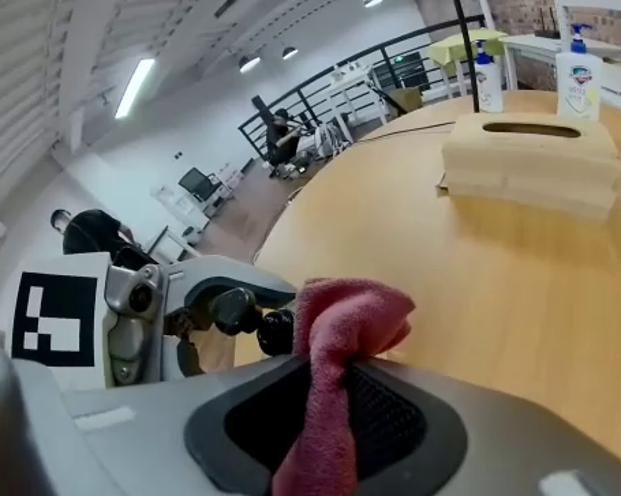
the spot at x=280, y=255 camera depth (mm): 414
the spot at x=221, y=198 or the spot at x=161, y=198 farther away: spot at x=221, y=198
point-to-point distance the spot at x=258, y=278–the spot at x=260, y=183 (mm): 3579
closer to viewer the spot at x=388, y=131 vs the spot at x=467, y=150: spot at x=467, y=150
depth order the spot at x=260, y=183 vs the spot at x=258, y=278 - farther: spot at x=260, y=183
